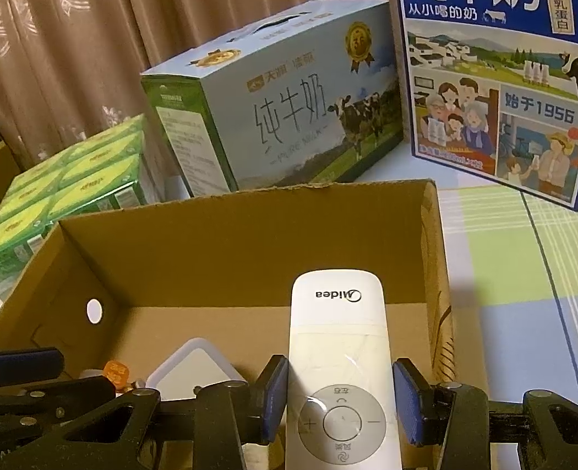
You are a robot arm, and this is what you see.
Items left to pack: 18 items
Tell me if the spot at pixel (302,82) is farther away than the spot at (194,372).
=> Yes
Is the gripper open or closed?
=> The gripper is closed on the white remote.
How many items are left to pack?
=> There are 18 items left to pack.
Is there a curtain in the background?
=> Yes, a brown curtain hangs in the background.
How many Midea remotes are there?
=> One
